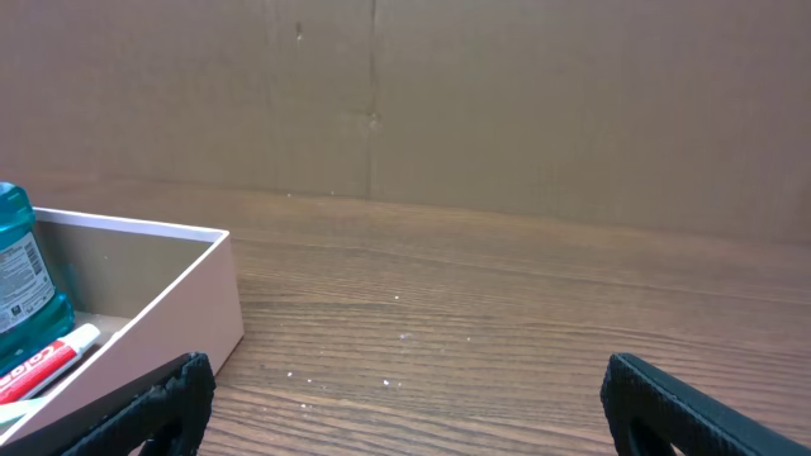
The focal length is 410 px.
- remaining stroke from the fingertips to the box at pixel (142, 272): 216mm
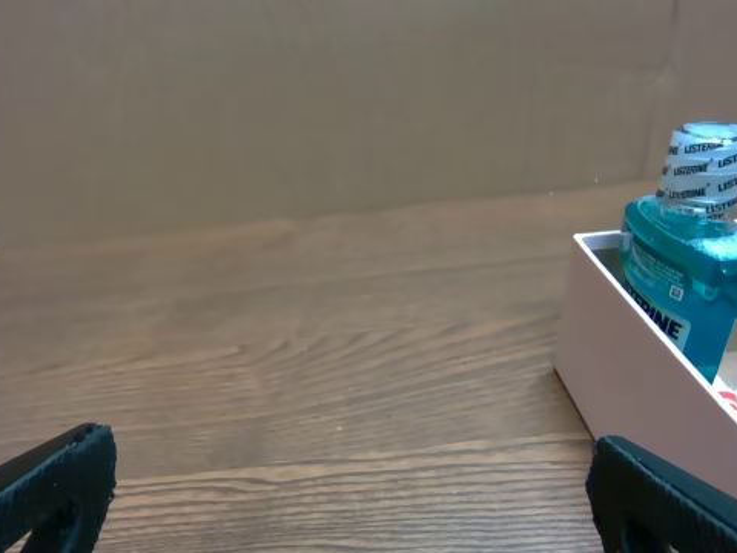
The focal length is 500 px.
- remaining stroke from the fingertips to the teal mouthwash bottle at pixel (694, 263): 123mm
